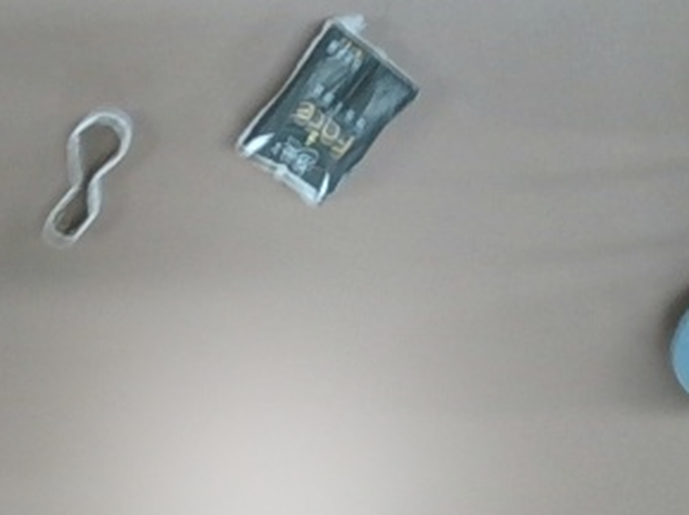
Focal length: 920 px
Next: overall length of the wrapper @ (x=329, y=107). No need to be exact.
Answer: 3 in
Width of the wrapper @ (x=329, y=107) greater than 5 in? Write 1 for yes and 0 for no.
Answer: 0
